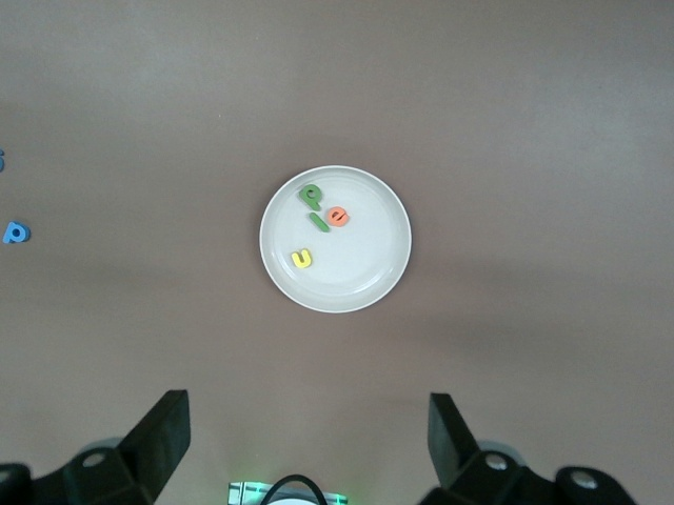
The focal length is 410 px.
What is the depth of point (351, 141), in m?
0.524
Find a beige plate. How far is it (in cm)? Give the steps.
Pixel: (336, 290)
Edge pixels: (259, 239), (411, 239)
Span in pixels = 411 - 259 = 152 px
True span ~ 19.9 cm
Depth = focal length * true span / span in pixels = 410 * 19.9 / 152 = 53.7 cm
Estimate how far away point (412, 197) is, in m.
0.542
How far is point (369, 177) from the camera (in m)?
0.516
